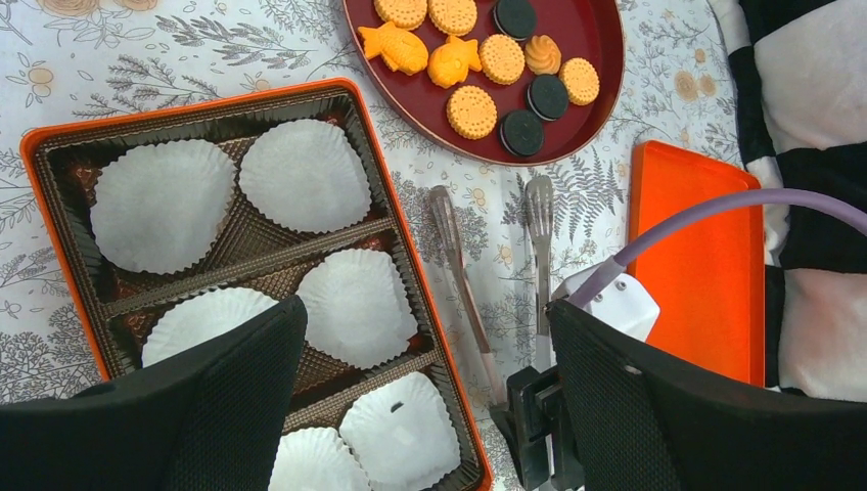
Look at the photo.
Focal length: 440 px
Which way across the photo must the red plate @ (579, 23) be dragged so that it reaches the orange box @ (260, 258)? Answer right or left.
Answer:
Left.
In this photo, which way must the orange box @ (260, 258) travel vertically to reach the red plate @ (579, 23): up or down?
Answer:
Up.
compared to the red plate @ (579, 23), is the orange box @ (260, 258) closer to or farther from the camera?
Answer:
Closer.
